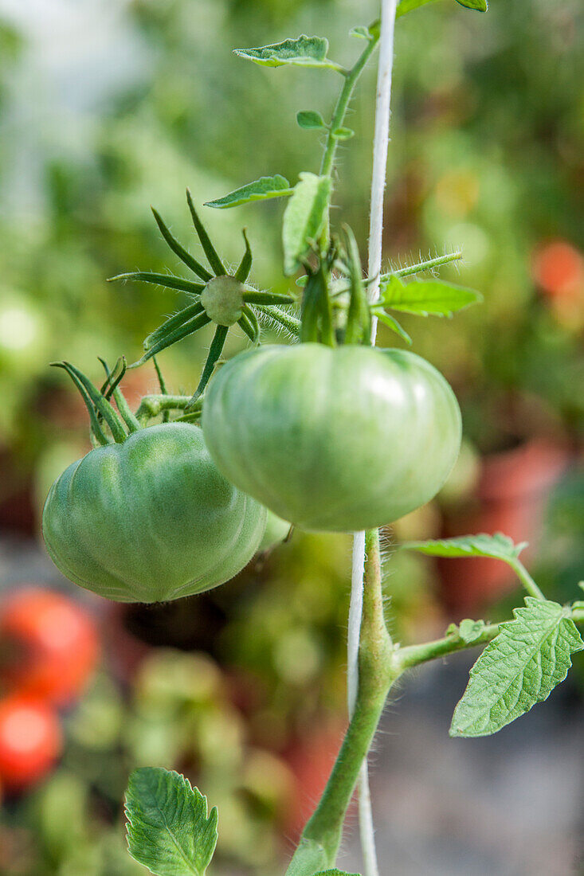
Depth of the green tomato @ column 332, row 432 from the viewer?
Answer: about 34.6 centimeters
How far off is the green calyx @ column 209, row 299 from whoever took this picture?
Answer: about 39.8 centimeters
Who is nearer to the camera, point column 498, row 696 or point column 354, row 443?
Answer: point column 354, row 443
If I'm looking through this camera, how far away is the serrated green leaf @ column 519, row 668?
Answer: about 42.1 centimeters
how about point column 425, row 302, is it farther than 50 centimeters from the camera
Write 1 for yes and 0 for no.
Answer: 0
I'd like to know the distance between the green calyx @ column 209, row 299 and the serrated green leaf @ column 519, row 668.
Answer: about 15.8 centimeters
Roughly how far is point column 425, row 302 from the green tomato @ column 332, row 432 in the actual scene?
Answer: about 5.5 centimeters
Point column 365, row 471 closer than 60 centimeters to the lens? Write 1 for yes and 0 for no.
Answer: 1
